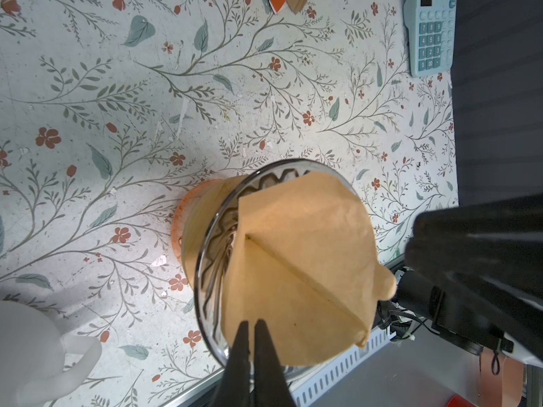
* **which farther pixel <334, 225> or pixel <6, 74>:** Pixel <6, 74>.
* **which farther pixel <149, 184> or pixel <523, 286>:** Pixel <149, 184>.
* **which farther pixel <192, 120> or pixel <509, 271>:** Pixel <192, 120>.
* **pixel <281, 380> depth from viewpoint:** 6.5 centimeters.
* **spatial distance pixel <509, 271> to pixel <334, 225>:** 7.0 centimeters.
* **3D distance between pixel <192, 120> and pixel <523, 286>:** 24.9 centimeters.
